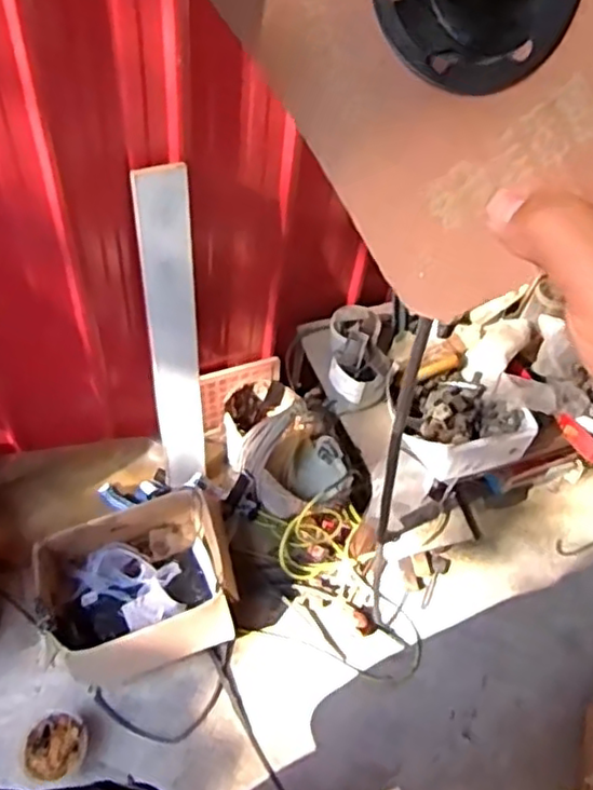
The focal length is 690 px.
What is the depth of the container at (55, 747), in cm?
144.7
